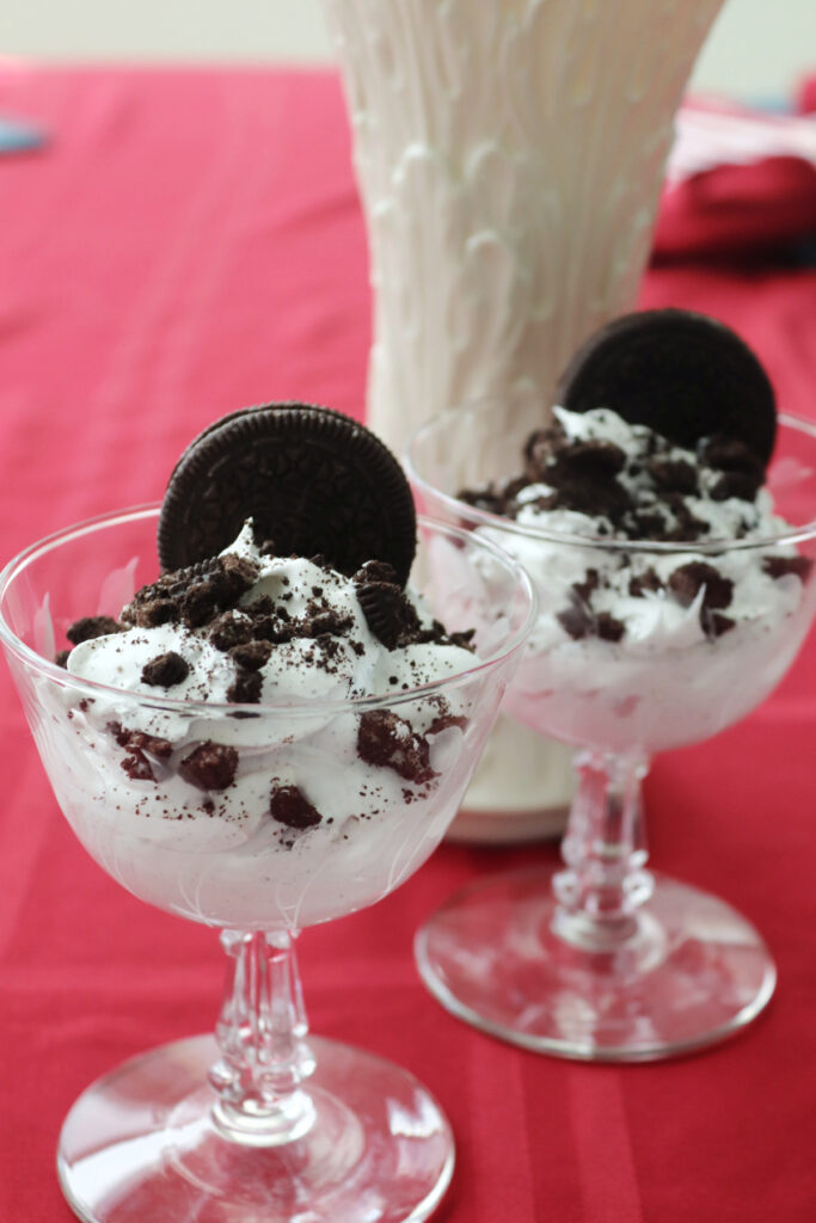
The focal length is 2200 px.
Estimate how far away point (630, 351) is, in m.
0.455
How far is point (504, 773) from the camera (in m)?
0.506
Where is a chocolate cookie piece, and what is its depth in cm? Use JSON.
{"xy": [290, 490], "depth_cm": 39.2}
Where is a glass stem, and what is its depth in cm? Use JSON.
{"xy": [261, 1042], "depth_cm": 40.6}
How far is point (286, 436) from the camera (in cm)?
38.9
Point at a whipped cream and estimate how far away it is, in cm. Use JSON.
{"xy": [253, 759], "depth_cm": 35.0}
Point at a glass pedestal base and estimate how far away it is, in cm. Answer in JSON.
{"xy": [595, 988], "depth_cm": 46.6}
